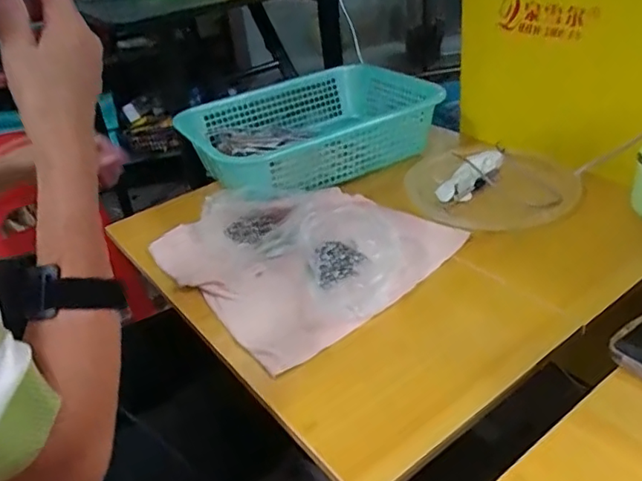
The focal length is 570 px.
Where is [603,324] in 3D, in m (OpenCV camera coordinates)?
(0.291, 0.086, 0.585)

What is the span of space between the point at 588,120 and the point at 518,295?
0.41 metres

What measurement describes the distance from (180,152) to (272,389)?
161.9 centimetres

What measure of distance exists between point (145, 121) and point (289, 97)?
1.08m

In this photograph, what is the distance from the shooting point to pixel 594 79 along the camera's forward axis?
0.86 m

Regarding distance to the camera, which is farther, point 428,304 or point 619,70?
point 619,70

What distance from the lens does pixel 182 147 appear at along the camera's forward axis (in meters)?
2.01

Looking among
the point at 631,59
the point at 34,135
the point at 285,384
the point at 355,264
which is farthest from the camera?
the point at 631,59

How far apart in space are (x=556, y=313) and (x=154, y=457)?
0.47 meters

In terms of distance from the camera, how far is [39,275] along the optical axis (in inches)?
14.95

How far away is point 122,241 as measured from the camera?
868mm

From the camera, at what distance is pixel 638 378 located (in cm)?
45.3

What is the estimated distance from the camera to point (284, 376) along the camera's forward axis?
561 millimetres

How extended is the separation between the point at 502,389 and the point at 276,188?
0.41m

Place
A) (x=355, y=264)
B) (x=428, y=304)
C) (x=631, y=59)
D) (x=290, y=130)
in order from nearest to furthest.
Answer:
(x=428, y=304) → (x=355, y=264) → (x=631, y=59) → (x=290, y=130)

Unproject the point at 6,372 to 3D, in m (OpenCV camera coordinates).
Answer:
(-0.188, 0.079, 0.339)

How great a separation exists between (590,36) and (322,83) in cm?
45.8

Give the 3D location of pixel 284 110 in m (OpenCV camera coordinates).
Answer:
(-0.069, -0.244, 1.063)

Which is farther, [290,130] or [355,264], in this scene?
[290,130]

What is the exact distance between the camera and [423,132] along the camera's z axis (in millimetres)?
915

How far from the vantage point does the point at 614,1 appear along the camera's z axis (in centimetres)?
81.1

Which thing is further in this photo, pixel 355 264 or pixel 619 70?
pixel 619 70

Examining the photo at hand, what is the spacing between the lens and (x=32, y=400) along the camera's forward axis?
33.6cm
